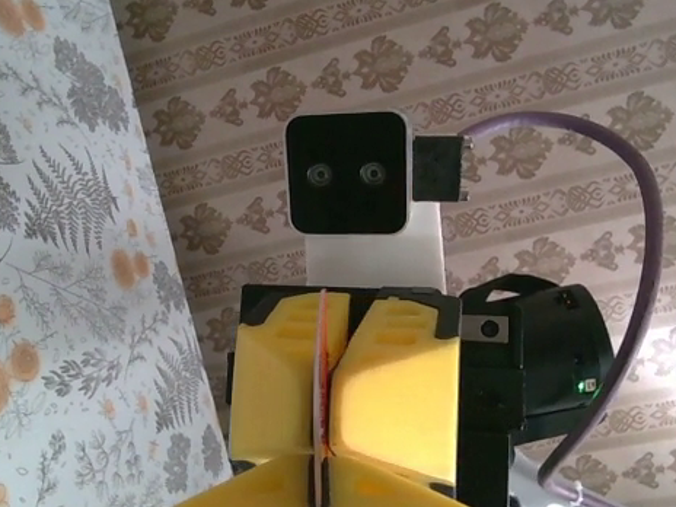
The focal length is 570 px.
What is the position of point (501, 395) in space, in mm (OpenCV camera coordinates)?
(53, 47, 186)

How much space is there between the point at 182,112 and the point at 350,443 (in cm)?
68.8

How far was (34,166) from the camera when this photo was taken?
0.441 meters

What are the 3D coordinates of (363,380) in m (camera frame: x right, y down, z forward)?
(0.005, 0.026, 0.116)

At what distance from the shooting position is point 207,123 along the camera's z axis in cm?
72.8

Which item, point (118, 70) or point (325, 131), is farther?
point (118, 70)

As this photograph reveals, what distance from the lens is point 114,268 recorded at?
1.729 feet

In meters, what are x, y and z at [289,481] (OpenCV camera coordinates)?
(-0.007, 0.032, 0.079)

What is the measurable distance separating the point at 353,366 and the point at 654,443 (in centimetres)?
73.1

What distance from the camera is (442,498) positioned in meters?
0.074

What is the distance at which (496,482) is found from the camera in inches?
7.02

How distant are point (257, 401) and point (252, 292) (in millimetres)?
77

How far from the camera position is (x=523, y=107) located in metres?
0.679

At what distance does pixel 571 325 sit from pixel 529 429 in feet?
0.204

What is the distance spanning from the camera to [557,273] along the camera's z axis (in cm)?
69.3

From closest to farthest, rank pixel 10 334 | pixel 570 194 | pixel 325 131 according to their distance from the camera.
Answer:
pixel 325 131, pixel 10 334, pixel 570 194

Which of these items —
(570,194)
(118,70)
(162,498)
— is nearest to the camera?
(162,498)

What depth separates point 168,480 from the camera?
53.2 centimetres

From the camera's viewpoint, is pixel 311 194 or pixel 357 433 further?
pixel 311 194

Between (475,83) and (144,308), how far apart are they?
0.455 m

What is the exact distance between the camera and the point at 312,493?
7.5 centimetres

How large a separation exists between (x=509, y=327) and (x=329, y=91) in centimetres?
56.0

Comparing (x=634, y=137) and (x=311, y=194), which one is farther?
(x=634, y=137)
